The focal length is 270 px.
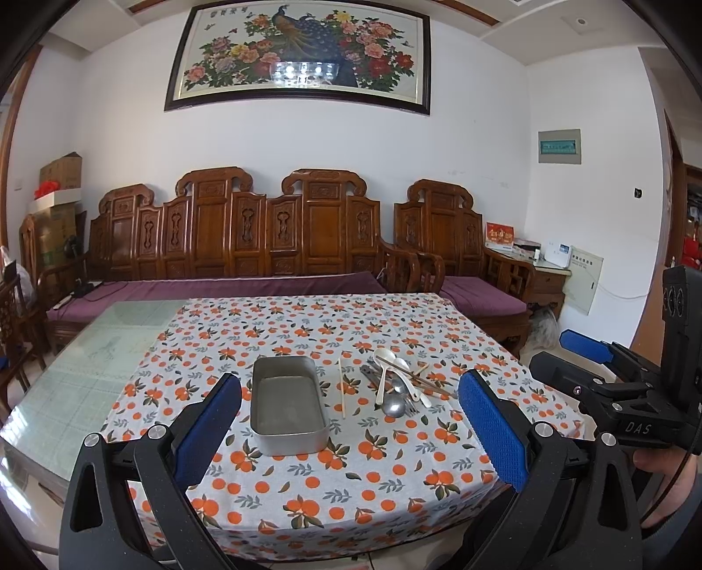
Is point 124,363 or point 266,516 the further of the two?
point 124,363

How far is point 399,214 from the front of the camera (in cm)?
168.9

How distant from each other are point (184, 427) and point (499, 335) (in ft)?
4.996

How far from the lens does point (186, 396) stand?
1.478ft

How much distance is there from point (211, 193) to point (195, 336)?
45.32 inches

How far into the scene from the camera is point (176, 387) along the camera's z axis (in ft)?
1.529

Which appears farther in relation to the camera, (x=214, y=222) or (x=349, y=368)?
(x=214, y=222)

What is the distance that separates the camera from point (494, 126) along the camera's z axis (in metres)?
1.613

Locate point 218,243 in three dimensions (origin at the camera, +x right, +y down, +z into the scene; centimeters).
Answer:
(-80.3, -33.3, 148.0)

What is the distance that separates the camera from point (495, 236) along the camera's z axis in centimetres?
181.9

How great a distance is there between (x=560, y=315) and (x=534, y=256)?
0.508 metres

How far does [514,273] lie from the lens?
1480 millimetres

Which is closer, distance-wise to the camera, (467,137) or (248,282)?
(248,282)

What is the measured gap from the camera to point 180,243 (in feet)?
4.676

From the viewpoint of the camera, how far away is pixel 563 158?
1406mm

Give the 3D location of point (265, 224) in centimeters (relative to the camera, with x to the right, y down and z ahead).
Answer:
(-51.1, -44.2, 152.4)

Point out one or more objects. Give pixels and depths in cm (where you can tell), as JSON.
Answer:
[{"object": "carved wooden sofa", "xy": [245, 246], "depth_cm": 151.9}, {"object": "orange-print tablecloth", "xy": [351, 474], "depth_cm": 34.4}, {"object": "empty grey metal tray", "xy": [287, 400], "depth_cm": 48.3}, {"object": "single pale chopstick", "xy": [342, 387], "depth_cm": 53.3}, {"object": "bare glass tabletop", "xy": [87, 364]}]

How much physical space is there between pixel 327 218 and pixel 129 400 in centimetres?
143.3
